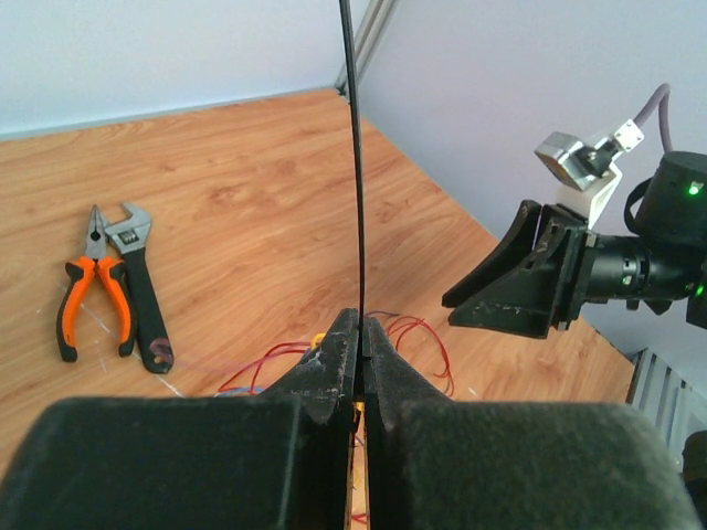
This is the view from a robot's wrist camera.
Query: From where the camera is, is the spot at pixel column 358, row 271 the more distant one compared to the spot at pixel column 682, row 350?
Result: no
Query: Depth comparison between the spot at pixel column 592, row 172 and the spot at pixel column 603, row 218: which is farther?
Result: the spot at pixel column 603, row 218
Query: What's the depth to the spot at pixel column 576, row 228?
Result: 12.7 inches
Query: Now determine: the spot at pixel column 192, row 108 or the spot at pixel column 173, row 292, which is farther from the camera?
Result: the spot at pixel column 192, row 108
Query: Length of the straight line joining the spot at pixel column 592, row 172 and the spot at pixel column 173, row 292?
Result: 15.1 inches
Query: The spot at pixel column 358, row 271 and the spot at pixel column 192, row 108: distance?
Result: 13.4 inches
